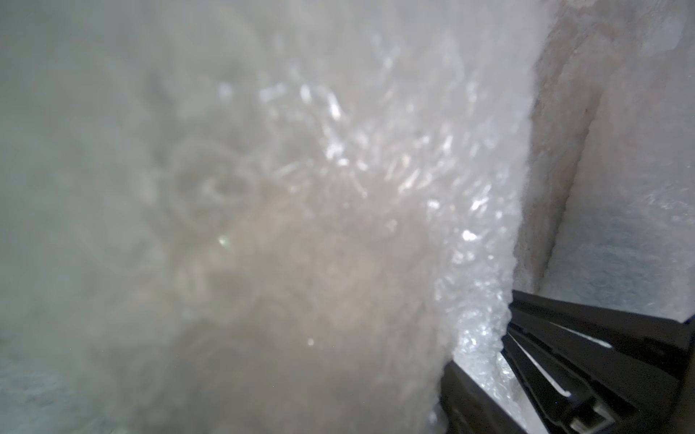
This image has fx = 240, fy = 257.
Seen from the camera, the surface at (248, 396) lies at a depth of 0.084m.
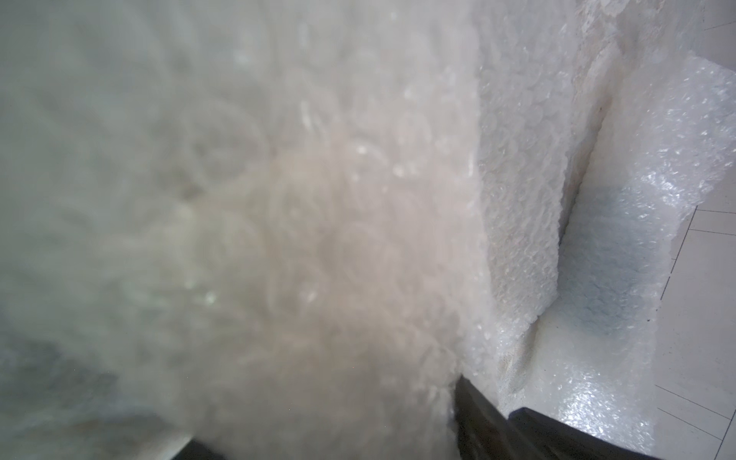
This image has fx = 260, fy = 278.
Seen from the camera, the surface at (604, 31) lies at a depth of 0.172m.
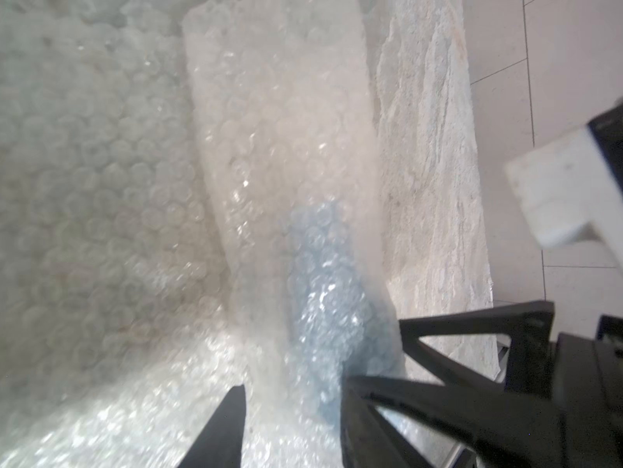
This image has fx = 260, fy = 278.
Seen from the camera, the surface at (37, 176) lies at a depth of 0.092m.
